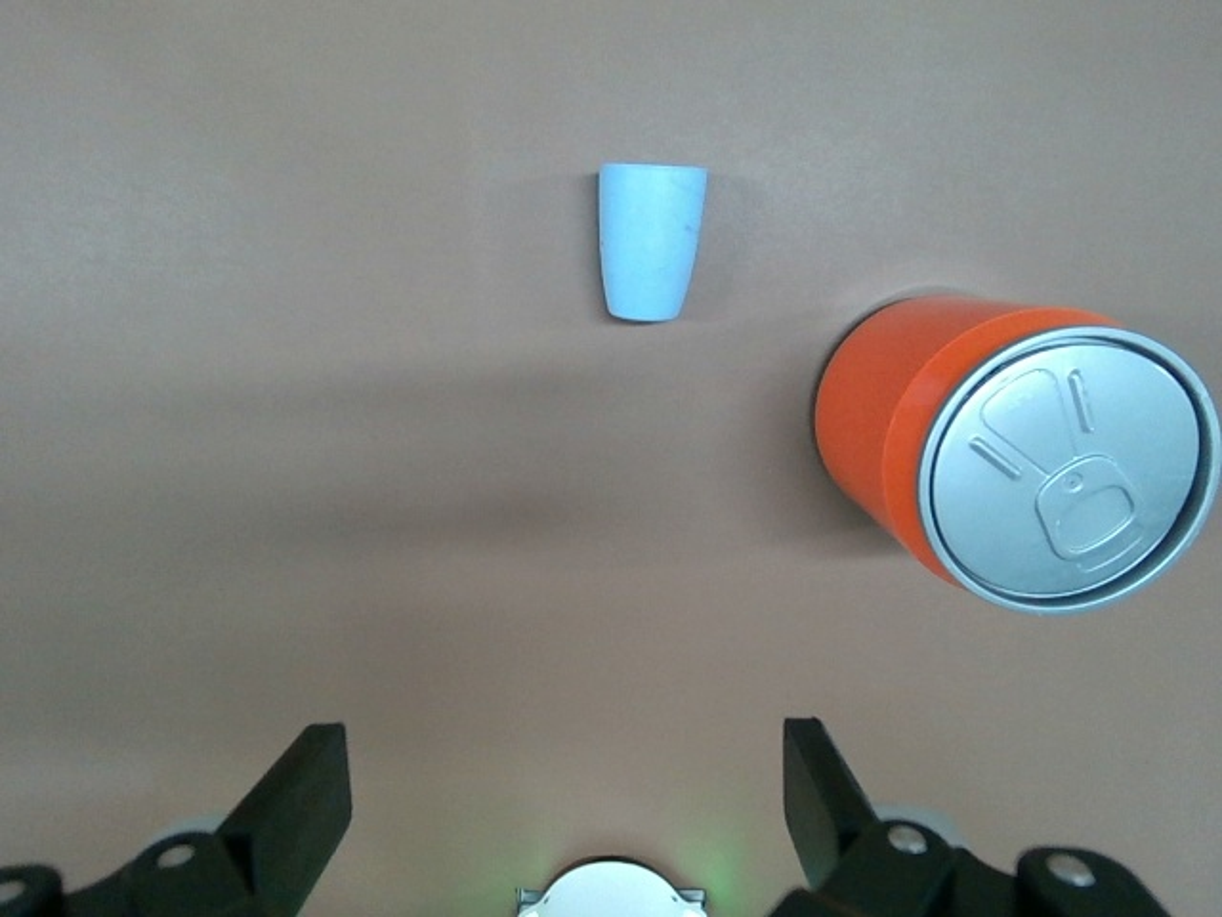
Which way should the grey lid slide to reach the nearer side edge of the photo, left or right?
right
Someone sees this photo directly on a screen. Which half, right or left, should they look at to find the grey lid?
right
